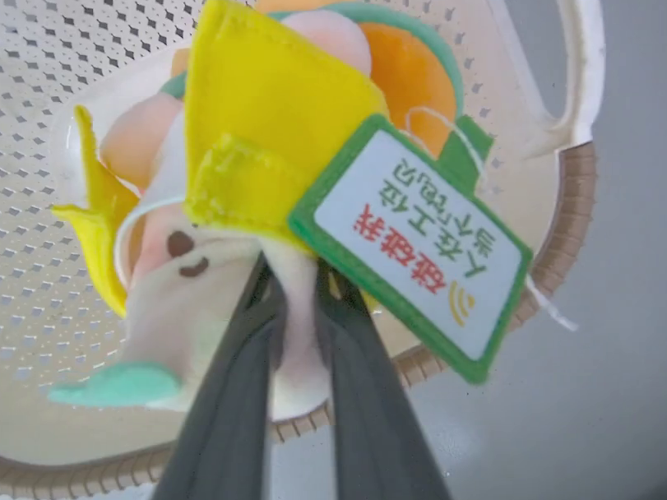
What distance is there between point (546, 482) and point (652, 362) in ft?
0.419

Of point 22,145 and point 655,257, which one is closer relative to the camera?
point 22,145

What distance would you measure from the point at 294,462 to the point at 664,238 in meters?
0.336

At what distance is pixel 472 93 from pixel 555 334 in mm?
219

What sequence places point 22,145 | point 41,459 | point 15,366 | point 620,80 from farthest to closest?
point 620,80
point 22,145
point 15,366
point 41,459

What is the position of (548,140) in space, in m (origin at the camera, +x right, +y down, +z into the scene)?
(0.084, -0.043, 0.159)

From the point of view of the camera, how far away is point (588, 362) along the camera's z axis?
32.6cm

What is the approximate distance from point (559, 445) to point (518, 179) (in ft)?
0.855

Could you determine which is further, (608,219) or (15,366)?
(608,219)

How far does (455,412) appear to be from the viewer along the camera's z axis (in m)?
0.324

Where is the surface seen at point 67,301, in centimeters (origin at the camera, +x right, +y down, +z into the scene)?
(-16.7, 3.3, 24.2)

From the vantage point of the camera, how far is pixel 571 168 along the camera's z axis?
152mm

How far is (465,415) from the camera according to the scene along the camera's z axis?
0.325 meters

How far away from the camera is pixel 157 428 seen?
162 millimetres

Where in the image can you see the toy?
(275, 103)

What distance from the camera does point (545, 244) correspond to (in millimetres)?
158

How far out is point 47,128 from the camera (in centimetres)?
26.1

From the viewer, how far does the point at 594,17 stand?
0.422ft
